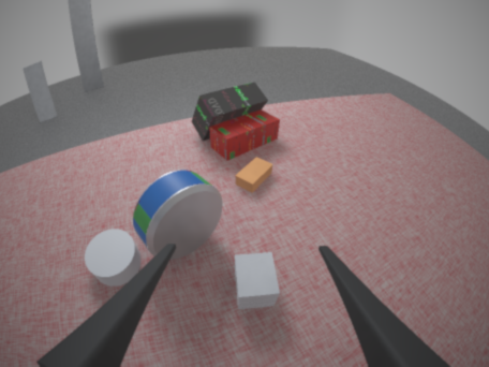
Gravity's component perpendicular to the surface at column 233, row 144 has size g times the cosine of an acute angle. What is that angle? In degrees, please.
90
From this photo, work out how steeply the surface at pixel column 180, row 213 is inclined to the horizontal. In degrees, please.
90
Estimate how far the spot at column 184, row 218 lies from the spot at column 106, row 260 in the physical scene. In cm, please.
9.5
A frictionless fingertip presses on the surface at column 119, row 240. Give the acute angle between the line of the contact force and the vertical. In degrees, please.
0
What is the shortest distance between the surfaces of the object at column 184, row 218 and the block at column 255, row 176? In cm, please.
6.4
